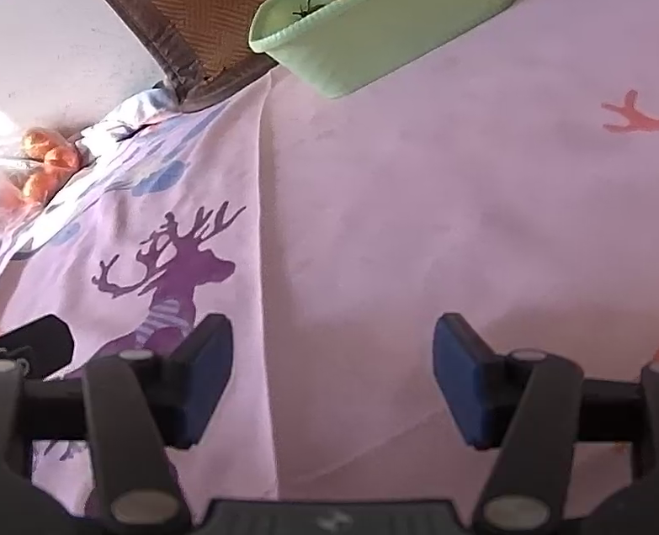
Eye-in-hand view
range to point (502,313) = 174 millimeters.
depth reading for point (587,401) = 87 millimeters.
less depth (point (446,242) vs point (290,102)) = Point (446,242).
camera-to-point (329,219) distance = 253 millimeters.
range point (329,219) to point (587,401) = 175 millimeters.
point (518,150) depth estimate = 219 millimeters.
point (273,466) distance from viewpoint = 175 millimeters.
